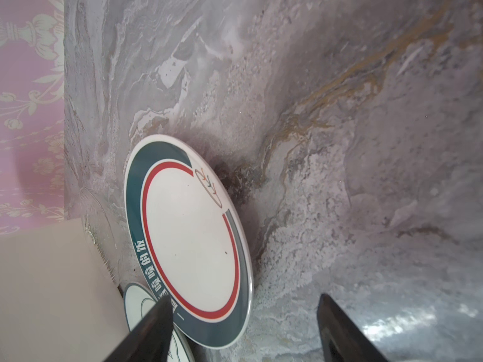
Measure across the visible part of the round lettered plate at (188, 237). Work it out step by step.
Real size: about 17.2 cm
Edge pixels: (153, 135), (224, 347)
Size in pixels = sqrt((224 - 153)^2 + (347 - 135)^2) = 224 px
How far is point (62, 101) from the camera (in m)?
0.410
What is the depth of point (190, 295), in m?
0.219
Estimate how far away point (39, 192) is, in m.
0.528
